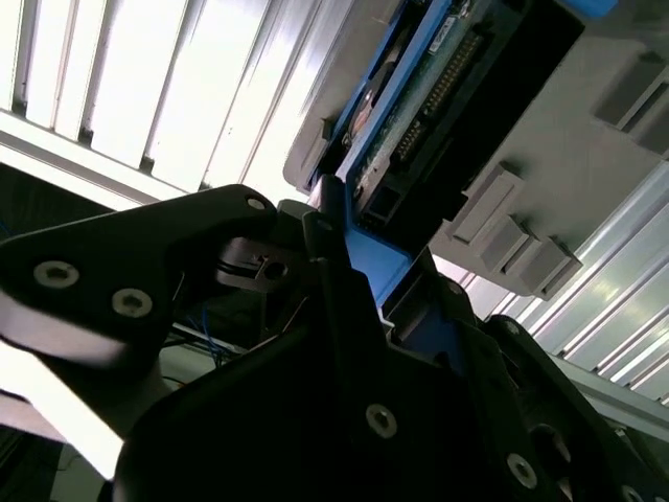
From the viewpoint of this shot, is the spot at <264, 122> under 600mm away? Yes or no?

yes

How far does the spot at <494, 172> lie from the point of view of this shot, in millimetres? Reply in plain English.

257mm or so.

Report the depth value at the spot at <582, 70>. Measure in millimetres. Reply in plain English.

It's about 229mm away.

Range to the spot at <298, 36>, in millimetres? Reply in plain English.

230mm, roughly.

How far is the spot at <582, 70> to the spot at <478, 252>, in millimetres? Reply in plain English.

About 123mm, straight-line.

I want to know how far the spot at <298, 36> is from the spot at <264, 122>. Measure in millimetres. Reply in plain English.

Roughly 53mm in a straight line.

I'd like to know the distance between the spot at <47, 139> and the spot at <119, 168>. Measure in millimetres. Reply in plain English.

Just about 46mm.

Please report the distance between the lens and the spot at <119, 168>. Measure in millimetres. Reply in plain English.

Roughly 271mm from the viewpoint.

